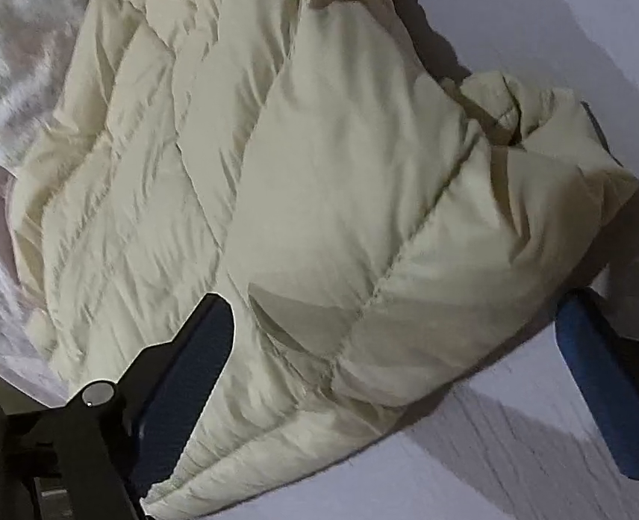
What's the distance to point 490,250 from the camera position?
I'd say 8.8 cm.
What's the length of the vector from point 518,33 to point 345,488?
~18.8 cm
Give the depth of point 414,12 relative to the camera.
Close to 13.4 cm.
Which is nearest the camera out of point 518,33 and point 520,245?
Point 520,245 is closer to the camera.
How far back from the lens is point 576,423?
Point 576,423 sits about 10.7 cm away.
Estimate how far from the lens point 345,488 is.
Close to 18.6 cm.
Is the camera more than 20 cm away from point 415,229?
No
